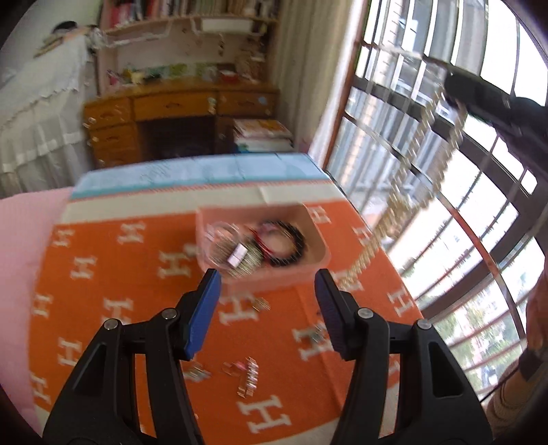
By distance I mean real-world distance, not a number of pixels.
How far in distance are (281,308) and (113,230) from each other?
0.31m

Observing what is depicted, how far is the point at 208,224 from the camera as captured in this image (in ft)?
1.10

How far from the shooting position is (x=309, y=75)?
0.71 m

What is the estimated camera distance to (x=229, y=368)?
0.19 meters

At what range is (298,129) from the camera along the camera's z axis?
884 millimetres

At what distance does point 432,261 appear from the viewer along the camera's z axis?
52.1 cm

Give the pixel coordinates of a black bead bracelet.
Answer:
(298, 239)

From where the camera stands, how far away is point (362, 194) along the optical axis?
949mm

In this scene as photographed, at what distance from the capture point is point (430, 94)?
1.548ft

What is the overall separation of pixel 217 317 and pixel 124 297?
0.14m

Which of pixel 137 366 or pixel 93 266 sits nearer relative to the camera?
pixel 137 366

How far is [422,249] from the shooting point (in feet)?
1.84

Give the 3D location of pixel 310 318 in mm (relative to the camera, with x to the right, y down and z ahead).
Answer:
(57, 139, 252)

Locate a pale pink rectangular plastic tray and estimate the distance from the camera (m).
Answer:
[318, 239], 0.306 m

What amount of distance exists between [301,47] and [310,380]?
1.21m

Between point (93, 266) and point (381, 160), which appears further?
point (381, 160)

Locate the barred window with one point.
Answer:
(426, 168)

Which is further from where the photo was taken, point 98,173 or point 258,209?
point 98,173

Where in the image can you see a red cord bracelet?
(265,244)

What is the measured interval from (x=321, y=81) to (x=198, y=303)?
0.83 m

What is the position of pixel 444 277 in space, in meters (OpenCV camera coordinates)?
(0.556, 0.199, 0.468)
